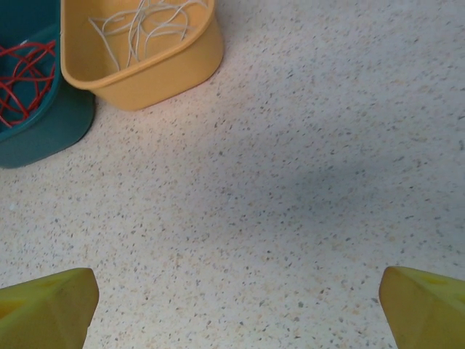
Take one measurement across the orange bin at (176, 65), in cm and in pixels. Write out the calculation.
Real span ≈ 16.0 cm
Opposite edges: (61, 55), (222, 55)
Span in the image = 222 − 61 = 161 px
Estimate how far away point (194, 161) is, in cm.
27.3
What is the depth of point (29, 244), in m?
0.296
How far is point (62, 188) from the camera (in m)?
0.310
